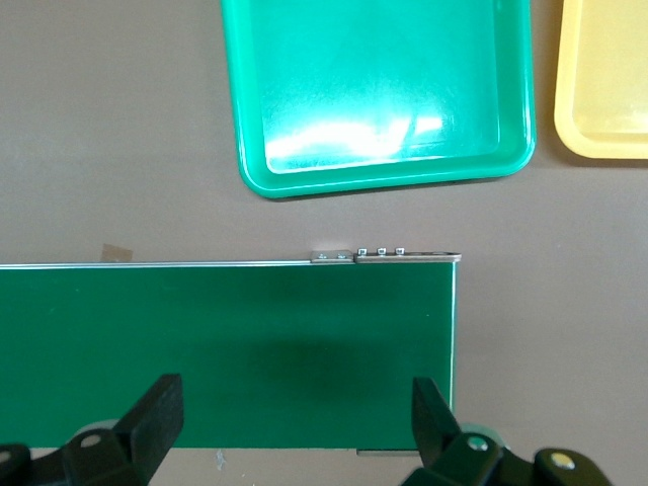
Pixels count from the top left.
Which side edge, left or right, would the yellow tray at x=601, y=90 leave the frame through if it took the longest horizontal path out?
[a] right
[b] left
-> b
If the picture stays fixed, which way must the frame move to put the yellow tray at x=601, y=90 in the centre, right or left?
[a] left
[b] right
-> b
